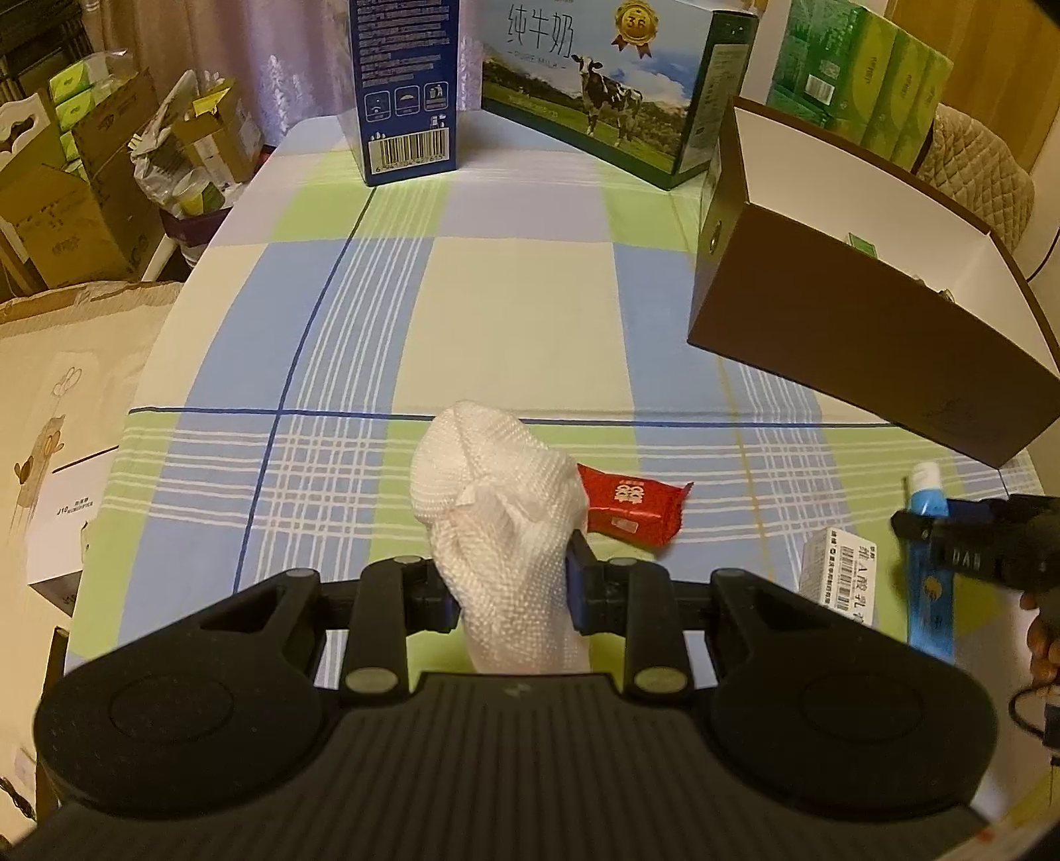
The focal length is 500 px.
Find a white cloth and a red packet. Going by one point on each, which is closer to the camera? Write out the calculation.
White cloth: at (498, 501), depth ~ 12.5 cm
Red packet: at (631, 509), depth ~ 23.1 cm
Comparison: 12.5 < 23.1
Answer: white cloth
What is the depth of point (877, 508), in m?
0.266
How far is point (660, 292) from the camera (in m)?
0.358
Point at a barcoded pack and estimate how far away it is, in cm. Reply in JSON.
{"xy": [399, 126], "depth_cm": 37.6}
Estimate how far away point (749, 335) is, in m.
0.302
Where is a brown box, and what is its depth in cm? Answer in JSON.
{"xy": [786, 300], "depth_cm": 26.9}
